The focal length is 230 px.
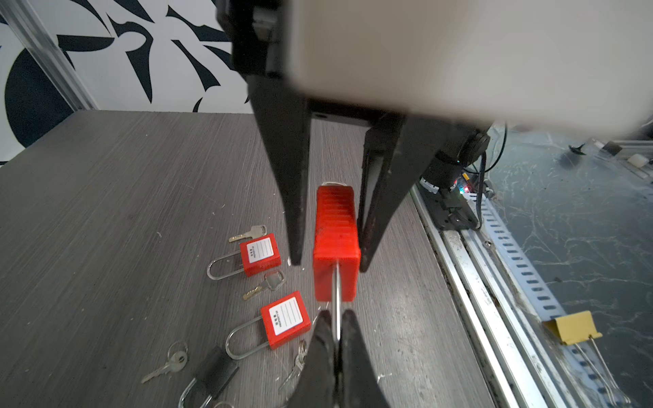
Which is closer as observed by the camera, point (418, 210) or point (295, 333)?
point (295, 333)

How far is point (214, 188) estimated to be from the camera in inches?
15.38

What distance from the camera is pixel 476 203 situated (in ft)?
1.231

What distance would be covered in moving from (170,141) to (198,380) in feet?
1.385

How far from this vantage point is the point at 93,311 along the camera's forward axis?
25.6cm

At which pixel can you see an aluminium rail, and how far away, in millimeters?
[459,282], 309 millimeters

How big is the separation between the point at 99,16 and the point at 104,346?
23.15 inches

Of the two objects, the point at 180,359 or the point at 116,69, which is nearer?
the point at 180,359

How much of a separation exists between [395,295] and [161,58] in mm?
672

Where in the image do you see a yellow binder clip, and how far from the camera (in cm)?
(572, 332), 25.9 cm

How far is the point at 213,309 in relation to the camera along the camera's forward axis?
266 millimetres

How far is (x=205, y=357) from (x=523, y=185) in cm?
56.7

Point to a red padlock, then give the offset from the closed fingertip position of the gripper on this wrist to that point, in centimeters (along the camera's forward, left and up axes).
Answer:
(336,243), offset (0.5, -0.1, 3.1)

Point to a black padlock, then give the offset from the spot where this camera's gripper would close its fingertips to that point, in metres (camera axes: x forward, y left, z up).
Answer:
(213,371), offset (0.126, 0.117, -0.109)

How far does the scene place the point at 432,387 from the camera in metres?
0.233

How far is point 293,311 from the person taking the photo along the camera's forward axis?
25.1cm

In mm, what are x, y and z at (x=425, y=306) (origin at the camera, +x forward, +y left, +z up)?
(287, -114, -131)

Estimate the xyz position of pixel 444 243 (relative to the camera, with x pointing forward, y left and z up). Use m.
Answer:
(0.358, -0.170, -0.071)

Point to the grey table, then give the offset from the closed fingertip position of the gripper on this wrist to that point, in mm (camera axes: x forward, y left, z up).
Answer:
(105, 211), offset (251, 347, 26)

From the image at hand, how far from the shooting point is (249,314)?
0.871 feet

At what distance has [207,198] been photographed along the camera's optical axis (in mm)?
376

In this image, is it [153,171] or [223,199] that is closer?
[223,199]
